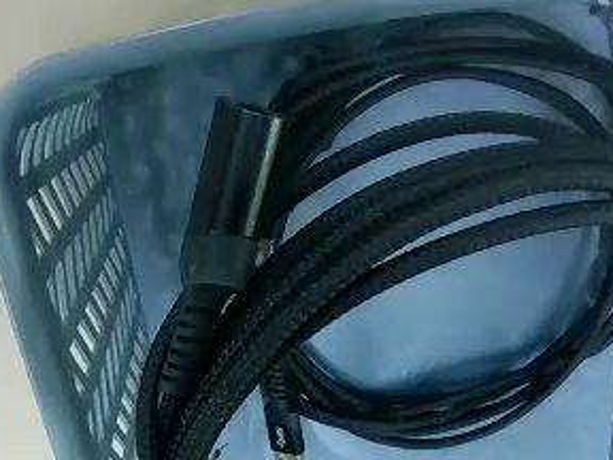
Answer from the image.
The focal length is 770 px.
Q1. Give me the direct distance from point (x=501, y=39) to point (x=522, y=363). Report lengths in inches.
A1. around 5.4 inches

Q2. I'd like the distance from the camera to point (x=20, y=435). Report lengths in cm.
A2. around 30.0 centimeters

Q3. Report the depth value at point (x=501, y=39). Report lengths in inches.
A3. around 10.3 inches

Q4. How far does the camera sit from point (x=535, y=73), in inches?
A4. around 11.0 inches

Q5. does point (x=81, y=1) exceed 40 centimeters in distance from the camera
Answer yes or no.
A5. no

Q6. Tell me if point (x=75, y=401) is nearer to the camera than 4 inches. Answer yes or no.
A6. no

